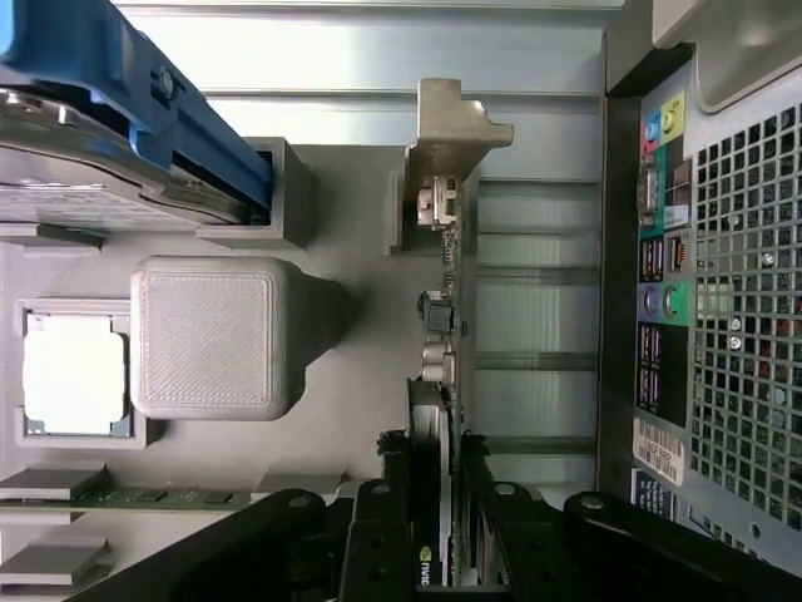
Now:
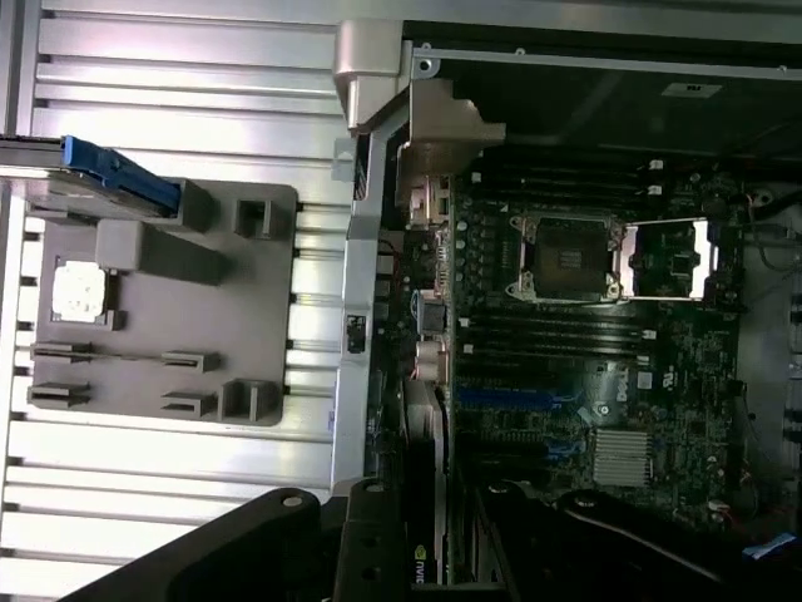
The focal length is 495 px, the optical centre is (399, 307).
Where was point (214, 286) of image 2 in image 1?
[332, 346]
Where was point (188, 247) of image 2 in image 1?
[320, 293]
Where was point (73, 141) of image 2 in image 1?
out of view
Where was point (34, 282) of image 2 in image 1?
out of view
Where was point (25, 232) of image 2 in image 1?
out of view
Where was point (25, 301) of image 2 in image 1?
out of view
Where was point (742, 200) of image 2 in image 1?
out of view
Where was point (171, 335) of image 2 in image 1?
[256, 444]
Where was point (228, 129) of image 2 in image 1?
[335, 48]
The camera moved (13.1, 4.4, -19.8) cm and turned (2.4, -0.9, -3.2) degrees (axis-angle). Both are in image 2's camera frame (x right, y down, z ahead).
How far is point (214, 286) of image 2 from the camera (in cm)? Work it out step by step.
In image 1: (332, 346)
Lens distortion: small
With the camera's turn undone = (332, 346) rotated by (-2.4, 0.9, 3.2) degrees = (337, 363)
Shift in x = 337 - 214 = 123 px
Pixels from centre = 337 - 399 = -62 px
Depth = (focal length * move right - pixels from centre * move ahead) / shift = (495 * 13.1 - (-62) * (-19.8)) / 123 = (6484.5 - 1227.6) / 123 = 5256.9 / 123 = 42.7 cm
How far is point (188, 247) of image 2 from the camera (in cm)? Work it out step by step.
In image 1: (320, 293)
Lens distortion: small
With the camera's turn undone = (320, 293) rotated by (-2.4, 0.9, 3.2) degrees = (328, 310)
Shift in x = 328 - 188 = 140 px
Pixels from centre = 328 - 399 = -71 px
Depth = (focal length * move right - pixels from centre * move ahead) / shift = (495 * 13.1 - (-71) * (-19.8)) / 140 = (6484.5 - 1405.8) / 140 = 5078.7 / 140 = 36.3 cm
